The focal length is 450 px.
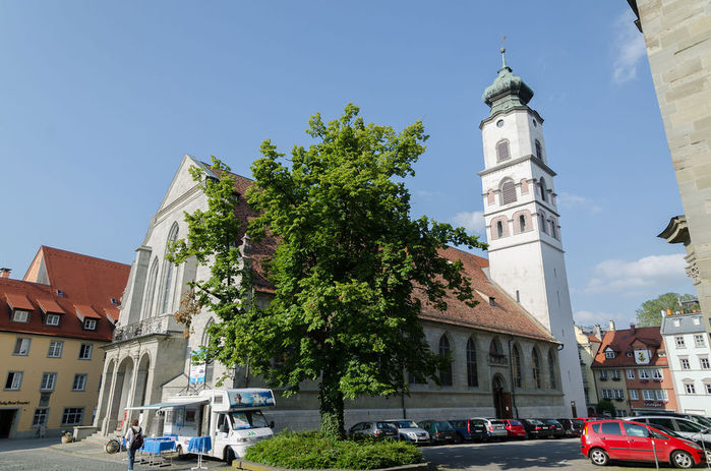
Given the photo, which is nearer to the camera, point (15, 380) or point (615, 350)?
point (15, 380)

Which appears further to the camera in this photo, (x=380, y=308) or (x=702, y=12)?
(x=380, y=308)

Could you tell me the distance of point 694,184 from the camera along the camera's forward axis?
7.21 meters

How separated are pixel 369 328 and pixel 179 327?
15378mm

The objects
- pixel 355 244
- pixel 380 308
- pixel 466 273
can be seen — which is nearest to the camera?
pixel 380 308

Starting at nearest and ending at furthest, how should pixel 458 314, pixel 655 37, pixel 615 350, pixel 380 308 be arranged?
pixel 655 37 → pixel 380 308 → pixel 458 314 → pixel 615 350

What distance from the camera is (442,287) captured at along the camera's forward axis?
1644 cm

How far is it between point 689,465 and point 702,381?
142 ft

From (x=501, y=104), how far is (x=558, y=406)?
29.8m

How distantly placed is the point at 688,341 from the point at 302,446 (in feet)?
174

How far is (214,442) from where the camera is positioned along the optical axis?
17.4 metres

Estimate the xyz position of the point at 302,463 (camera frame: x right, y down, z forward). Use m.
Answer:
(-1.48, 6.39, 12.59)

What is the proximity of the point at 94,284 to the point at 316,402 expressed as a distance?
31.2m

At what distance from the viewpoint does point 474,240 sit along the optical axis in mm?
16297

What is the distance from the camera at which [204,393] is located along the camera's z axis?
18.8 metres

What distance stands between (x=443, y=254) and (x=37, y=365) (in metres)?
33.4

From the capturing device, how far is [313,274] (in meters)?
14.8

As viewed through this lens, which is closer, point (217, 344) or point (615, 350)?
point (217, 344)

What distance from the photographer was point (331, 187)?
1461 centimetres

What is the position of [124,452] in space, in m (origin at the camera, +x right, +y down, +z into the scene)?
(-11.24, 10.55, 21.84)

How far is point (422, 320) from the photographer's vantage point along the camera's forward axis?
95.6 feet

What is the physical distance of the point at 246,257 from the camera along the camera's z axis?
2219cm

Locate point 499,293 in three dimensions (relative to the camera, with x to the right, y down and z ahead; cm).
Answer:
(1374, 552, 4269)
